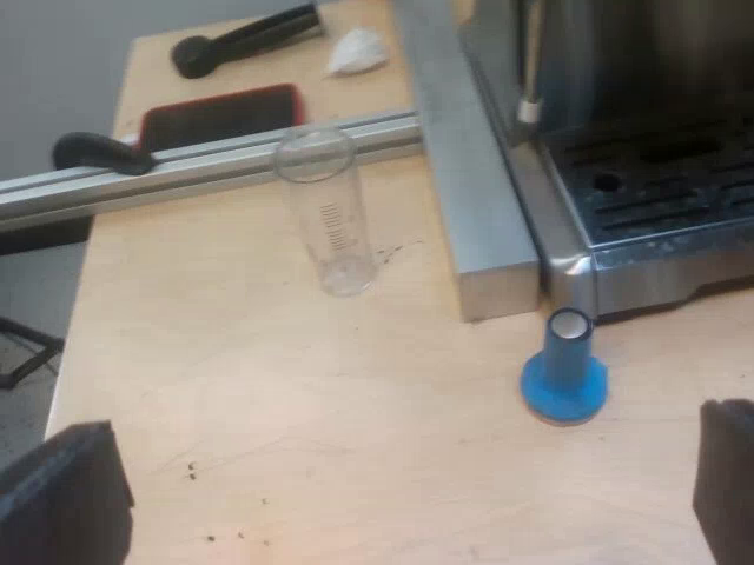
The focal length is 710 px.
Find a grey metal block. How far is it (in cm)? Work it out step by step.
Pixel: (467, 177)
Edges: (430, 163), (497, 148)
Size in pixels = √((497 - 430)² + (163 - 148)²) = 69 px
True size ≈ 4.9 cm
Distance from the camera = focal length · true size / size in pixels = 710 · 4.9 / 69 = 50.4 cm
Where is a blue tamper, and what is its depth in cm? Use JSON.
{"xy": [566, 380], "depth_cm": 40.4}
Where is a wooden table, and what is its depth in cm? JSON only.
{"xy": [295, 447], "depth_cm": 43.6}
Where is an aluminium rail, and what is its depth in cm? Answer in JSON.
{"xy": [176, 165], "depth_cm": 59.4}
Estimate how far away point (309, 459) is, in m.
0.43
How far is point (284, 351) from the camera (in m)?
0.49
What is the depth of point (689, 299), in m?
0.47
